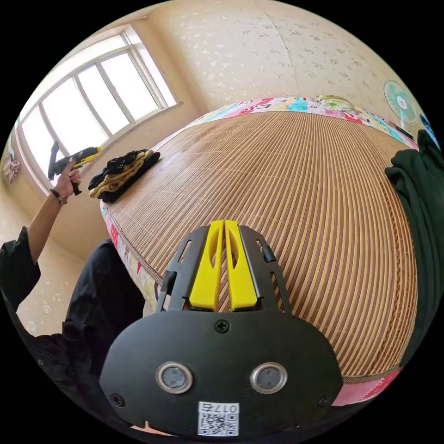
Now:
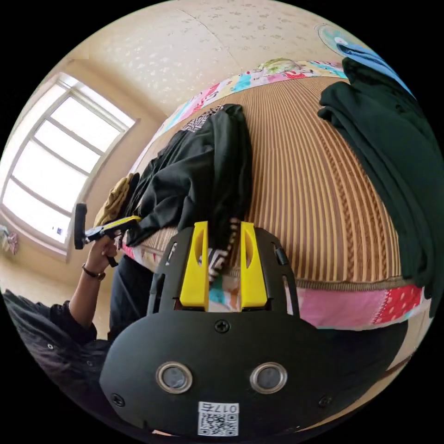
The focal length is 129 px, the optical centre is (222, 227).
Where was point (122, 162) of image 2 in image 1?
[148, 136]
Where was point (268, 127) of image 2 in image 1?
[332, 162]
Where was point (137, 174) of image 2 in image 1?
[157, 154]
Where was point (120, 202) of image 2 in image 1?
[126, 176]
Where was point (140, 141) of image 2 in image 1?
[173, 124]
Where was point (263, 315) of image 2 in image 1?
on the gripper
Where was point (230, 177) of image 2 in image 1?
moved
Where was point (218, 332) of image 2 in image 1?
on the gripper
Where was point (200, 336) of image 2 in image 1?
on the gripper
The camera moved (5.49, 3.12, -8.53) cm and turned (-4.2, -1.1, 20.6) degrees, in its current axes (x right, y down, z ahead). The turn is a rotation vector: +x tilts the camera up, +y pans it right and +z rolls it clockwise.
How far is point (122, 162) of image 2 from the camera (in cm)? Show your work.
Match in image 1: (148, 136)
Lens distortion: too large to triangulate
Depth by eye ≈ 121.6 cm
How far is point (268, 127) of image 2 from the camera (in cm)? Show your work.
Match in image 1: (332, 162)
Lens distortion: too large to triangulate
Depth by eye ≈ 26.9 cm
